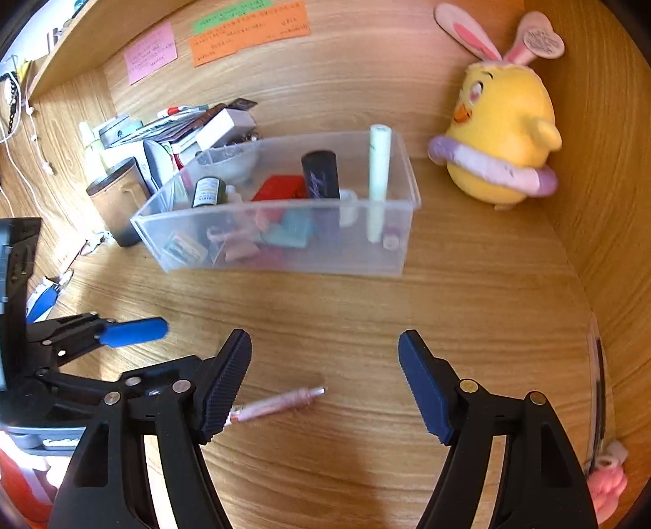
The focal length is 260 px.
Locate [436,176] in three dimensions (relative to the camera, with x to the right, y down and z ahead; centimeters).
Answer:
(15.4, -12.4, 32.2)

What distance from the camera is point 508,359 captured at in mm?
140

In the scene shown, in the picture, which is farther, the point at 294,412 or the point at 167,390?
the point at 294,412

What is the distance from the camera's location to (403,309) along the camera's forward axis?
186 millimetres

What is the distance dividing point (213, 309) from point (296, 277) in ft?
0.26

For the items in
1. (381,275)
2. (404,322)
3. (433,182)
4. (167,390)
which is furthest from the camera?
(433,182)

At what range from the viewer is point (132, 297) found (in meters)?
0.23

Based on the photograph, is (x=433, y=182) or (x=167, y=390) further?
(x=433, y=182)

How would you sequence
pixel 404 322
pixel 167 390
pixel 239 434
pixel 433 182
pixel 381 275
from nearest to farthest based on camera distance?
pixel 167 390 → pixel 239 434 → pixel 404 322 → pixel 381 275 → pixel 433 182

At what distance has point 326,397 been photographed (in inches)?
5.82

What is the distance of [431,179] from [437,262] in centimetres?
16.0

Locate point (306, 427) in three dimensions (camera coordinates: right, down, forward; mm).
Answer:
(-11, 99, 135)

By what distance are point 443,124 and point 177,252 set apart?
0.39 metres

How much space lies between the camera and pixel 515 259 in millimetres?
201

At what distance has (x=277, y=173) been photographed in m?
0.32

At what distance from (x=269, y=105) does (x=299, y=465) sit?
449 millimetres

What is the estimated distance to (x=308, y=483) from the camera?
10.8 cm

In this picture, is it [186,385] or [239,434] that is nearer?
[186,385]

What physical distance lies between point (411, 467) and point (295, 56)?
46.9 centimetres

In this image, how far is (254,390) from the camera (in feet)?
0.51

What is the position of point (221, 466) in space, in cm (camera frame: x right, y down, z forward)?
(-6.6, 12.8, 11.6)

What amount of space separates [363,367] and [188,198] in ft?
0.90

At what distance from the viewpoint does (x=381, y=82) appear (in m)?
0.30
